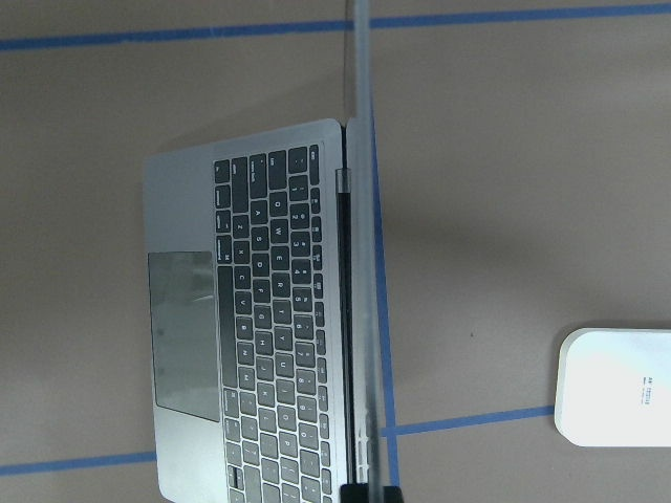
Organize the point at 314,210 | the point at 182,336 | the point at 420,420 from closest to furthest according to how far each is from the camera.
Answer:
the point at 314,210 → the point at 182,336 → the point at 420,420

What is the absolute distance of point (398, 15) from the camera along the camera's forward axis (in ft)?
1.478

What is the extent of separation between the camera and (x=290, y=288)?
32.6 centimetres

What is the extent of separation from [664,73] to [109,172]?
1.768 feet

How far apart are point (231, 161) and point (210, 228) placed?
0.176ft

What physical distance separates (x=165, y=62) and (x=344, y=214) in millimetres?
259

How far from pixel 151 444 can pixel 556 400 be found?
1.329 feet

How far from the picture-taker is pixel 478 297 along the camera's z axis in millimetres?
480

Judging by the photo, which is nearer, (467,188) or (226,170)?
(226,170)

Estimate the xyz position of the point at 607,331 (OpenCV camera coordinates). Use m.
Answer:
(0.272, 0.078, 0.486)

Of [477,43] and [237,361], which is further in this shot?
[477,43]

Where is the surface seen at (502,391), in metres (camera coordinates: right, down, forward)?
(0.169, 0.139, 0.491)

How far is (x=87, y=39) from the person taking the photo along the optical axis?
43.3 cm

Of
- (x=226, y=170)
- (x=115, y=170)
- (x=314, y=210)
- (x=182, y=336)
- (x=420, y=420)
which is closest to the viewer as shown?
(x=314, y=210)

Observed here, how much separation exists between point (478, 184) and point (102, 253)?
36.1cm

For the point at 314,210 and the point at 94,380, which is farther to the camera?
the point at 94,380

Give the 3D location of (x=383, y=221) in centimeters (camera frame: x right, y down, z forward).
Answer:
(4.5, -3.0, 46.3)

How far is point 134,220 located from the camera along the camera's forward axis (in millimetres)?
451

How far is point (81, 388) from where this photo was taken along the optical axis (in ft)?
1.519

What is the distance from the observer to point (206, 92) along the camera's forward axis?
1.459ft

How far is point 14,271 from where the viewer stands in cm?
44.9

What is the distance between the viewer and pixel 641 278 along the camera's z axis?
1.610 ft

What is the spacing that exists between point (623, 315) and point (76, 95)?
0.567 m
